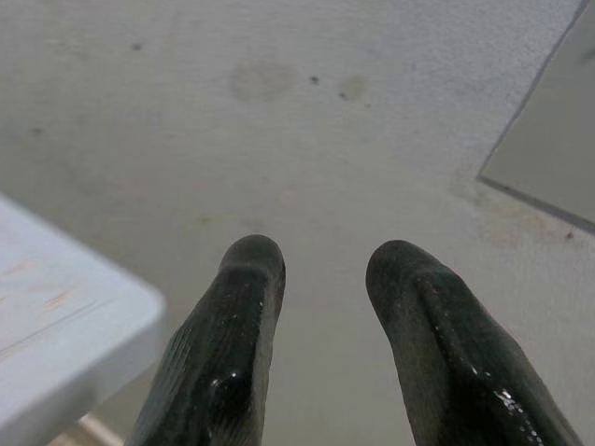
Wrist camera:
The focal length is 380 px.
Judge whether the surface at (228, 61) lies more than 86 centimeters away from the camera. no
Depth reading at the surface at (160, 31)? around 42.8 centimeters
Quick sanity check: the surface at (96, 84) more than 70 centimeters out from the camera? no
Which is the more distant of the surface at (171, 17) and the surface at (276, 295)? the surface at (171, 17)
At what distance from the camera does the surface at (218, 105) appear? around 42.9 centimeters
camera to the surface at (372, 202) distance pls around 39.2 centimeters
